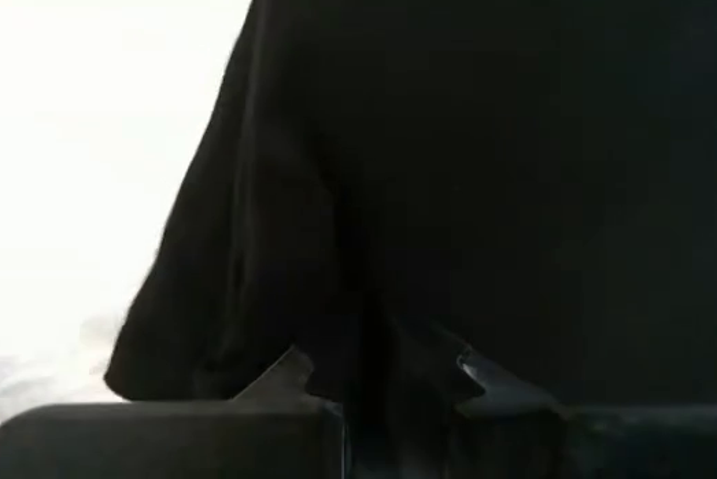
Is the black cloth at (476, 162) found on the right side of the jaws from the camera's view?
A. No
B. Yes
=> B.
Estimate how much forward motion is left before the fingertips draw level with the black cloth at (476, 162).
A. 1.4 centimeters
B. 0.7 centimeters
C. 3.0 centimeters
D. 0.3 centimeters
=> C.
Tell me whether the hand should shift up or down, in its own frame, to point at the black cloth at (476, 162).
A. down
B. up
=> B.
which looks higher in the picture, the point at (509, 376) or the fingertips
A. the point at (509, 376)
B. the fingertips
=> B.
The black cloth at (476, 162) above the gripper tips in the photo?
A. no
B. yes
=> B.
